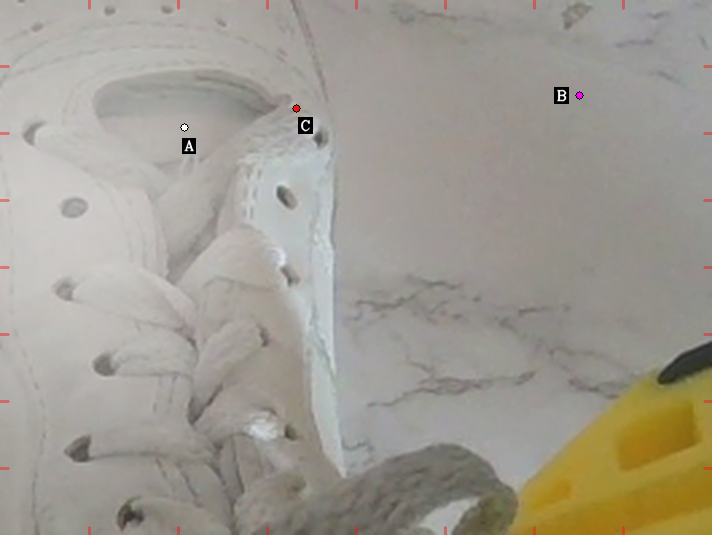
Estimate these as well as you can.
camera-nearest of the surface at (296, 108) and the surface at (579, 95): surface at (296, 108)
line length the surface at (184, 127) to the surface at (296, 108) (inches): 0.7
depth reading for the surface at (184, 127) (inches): 6.0
